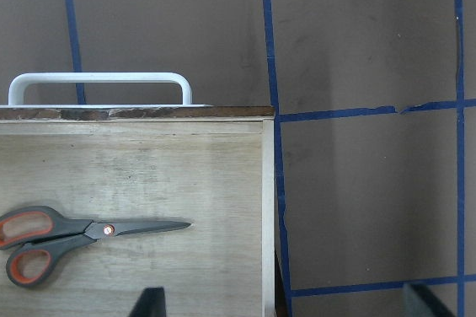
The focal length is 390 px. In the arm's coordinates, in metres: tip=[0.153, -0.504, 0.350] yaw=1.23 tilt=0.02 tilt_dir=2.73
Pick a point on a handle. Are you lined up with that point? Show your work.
Handle: pixel (30, 223)
Where the gripper would land: (266, 196)
Offset right in the image ≈ -0.234 m
Offset up in the image ≈ -0.027 m
Image right, in the arm's axes = (cos(yaw), sin(yaw)) = (cos(1.23), sin(1.23)) = (0.334, 0.942)
Image up, in the arm's axes = (-sin(yaw), cos(yaw)) = (-0.942, 0.334)
Move = offset right × image right + offset up × image up = -0.234 × (0.334, 0.942) + (-0.027) × (-0.942, 0.334) = (-0.053, -0.229) m
Goal = tip + move = (0.153, -0.504) + (-0.053, -0.229) = (0.100, -0.733) m
Distance to move = √((-0.053)² + (-0.229)²) = 0.235 m
Lined up (within 0.02 m)? 0.235 ≥ 0.02, so no
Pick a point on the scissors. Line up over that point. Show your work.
Scissors: pixel (45, 234)
Where the gripper would land: (266, 196)
Offset right in the image ≈ -0.217 m
Offset up in the image ≈ -0.037 m
Image right, in the arm's axes = (cos(yaw), sin(yaw)) = (cos(1.23), sin(1.23)) = (0.334, 0.942)
Image up, in the arm's axes = (-sin(yaw), cos(yaw)) = (-0.942, 0.334)
Move = offset right × image right + offset up × image up = -0.217 × (0.334, 0.942) + (-0.037) × (-0.942, 0.334) = (-0.038, -0.217) m
Goal = tip + move = (0.153, -0.504) + (-0.038, -0.217) = (0.115, -0.721) m
Distance to move = √((-0.038)² + (-0.217)²) = 0.220 m
Already lined up (within 0.02 m)? 0.220 ≥ 0.02, so no
